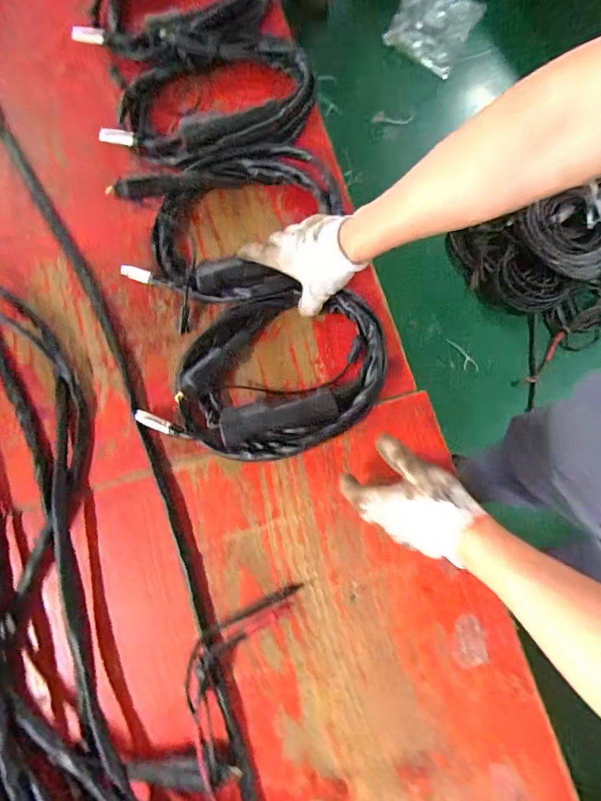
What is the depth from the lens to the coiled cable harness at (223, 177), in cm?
63.3
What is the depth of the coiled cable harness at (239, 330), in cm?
60.3
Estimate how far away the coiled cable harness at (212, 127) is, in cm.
67.4
